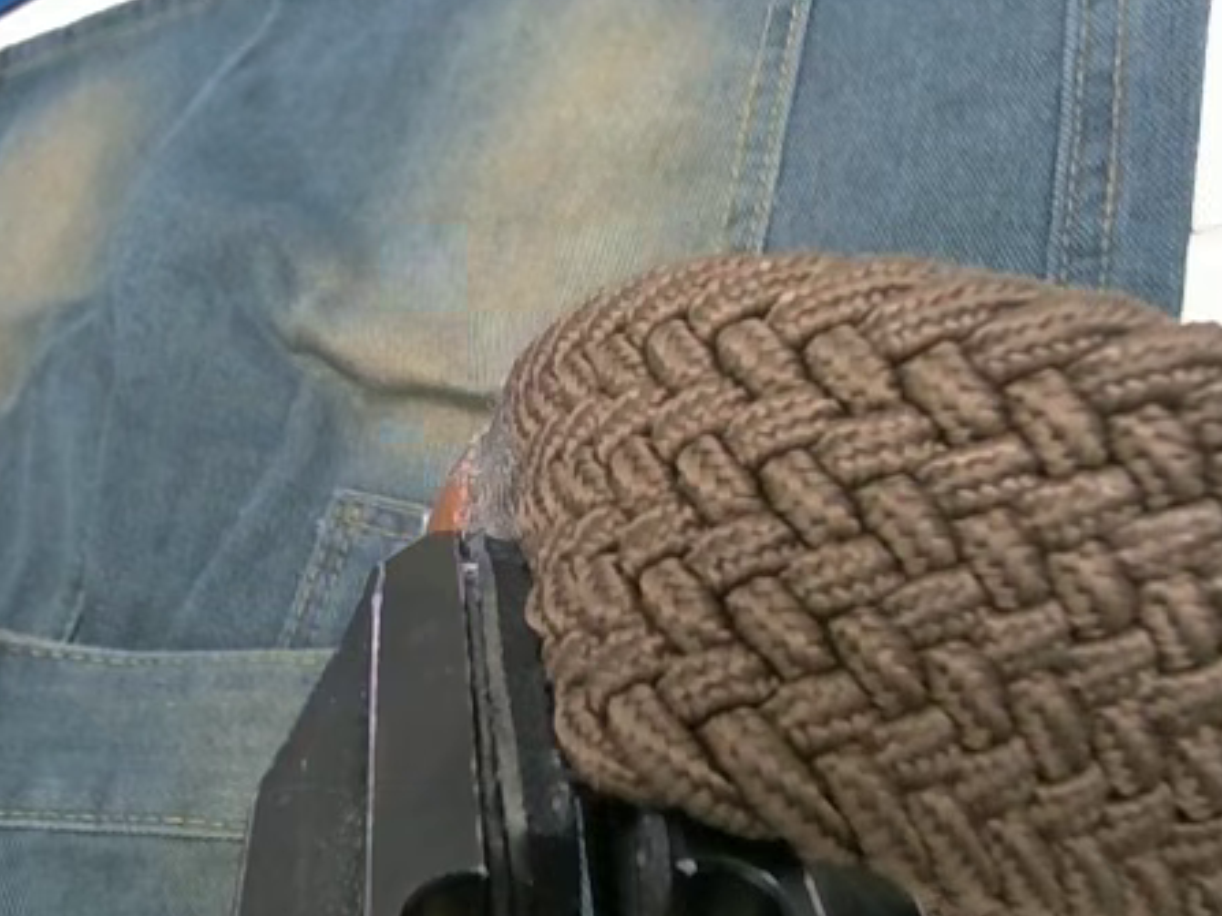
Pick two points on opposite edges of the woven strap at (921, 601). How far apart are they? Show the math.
True size ~ 3.8 cm
Endpoints: (916, 896), (927, 267)
Apparent size = sqrt((927 - 916)**2 + (896 - 267)**2) = 629 px
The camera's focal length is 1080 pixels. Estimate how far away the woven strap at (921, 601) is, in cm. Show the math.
Distance from the camera = focal length * true size / apparent size = 1080 * 3.8 / 629 = 6.5 cm
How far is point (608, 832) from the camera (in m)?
0.07
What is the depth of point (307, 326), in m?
0.31
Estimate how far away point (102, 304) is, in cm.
38.1
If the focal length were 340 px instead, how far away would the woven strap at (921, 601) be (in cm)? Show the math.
Distance from the camera = focal length * true size / apparent size = 340 * 3.8 / 629 = 2.1 cm
